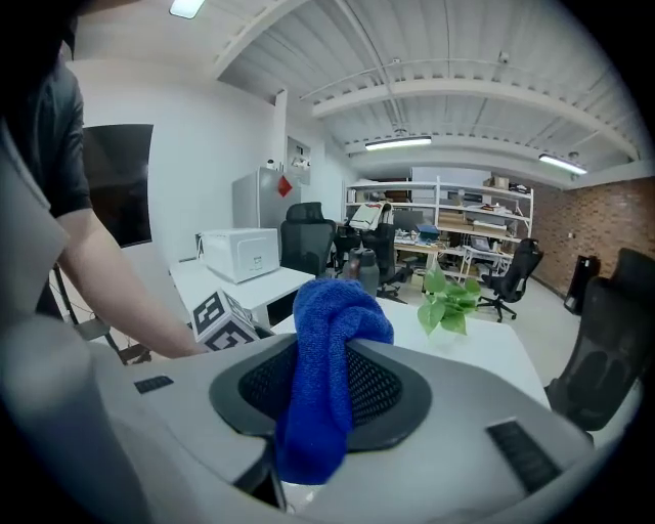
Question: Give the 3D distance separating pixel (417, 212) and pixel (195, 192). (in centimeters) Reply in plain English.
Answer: It comes to 308 centimeters.

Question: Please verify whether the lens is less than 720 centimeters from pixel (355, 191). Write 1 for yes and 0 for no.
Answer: 1

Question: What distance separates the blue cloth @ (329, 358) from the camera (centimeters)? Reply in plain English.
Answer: The blue cloth @ (329, 358) sits about 9 centimeters away.

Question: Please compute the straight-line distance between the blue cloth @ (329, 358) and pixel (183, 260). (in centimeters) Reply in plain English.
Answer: Around 163 centimeters, point to point.

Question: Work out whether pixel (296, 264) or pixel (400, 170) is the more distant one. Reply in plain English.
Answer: I think pixel (400, 170).

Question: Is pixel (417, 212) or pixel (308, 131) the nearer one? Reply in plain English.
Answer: Pixel (308, 131) is closer to the camera.

